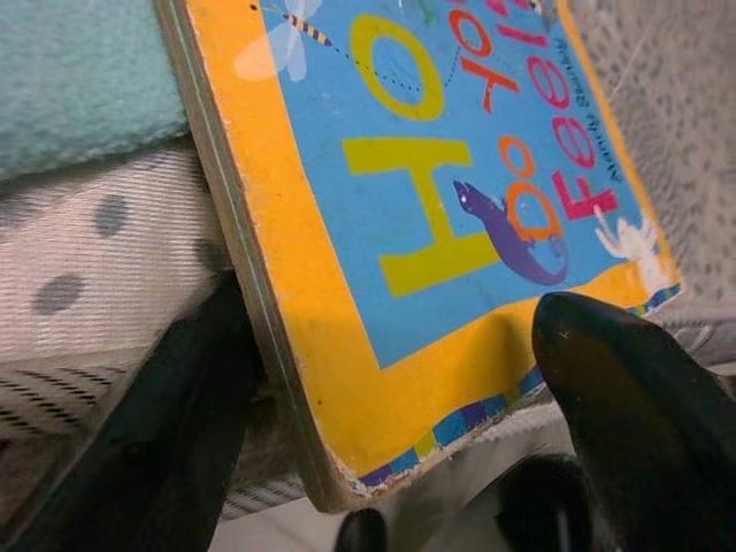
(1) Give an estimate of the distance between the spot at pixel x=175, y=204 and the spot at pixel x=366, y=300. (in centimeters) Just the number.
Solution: 4
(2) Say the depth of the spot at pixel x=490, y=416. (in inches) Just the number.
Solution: 4
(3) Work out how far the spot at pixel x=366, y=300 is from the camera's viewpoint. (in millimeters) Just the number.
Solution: 89
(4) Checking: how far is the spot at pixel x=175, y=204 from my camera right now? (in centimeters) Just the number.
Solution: 9
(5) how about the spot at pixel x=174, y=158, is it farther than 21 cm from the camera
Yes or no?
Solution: No
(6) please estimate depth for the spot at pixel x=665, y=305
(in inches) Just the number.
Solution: 7
